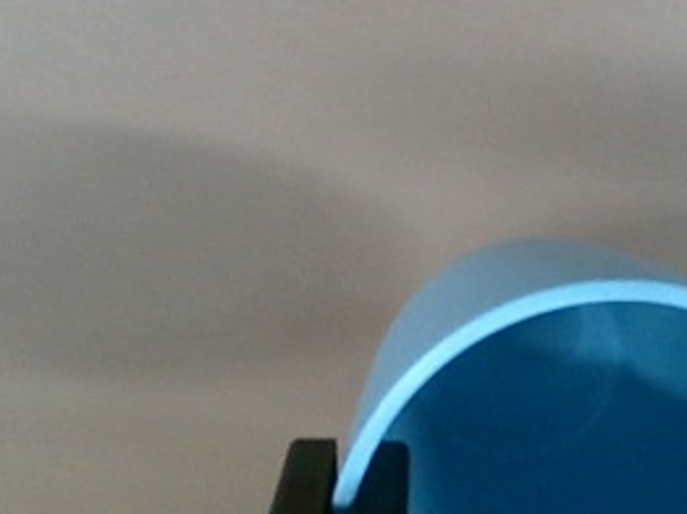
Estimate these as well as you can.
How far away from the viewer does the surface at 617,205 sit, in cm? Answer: about 31.8 cm
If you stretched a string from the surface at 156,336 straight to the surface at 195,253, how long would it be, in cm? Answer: about 3.0 cm
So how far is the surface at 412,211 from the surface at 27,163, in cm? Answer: about 11.8 cm
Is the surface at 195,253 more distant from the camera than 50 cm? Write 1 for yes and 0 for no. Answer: 0
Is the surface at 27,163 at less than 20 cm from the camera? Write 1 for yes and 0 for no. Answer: 0
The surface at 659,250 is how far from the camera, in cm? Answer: about 32.2 cm
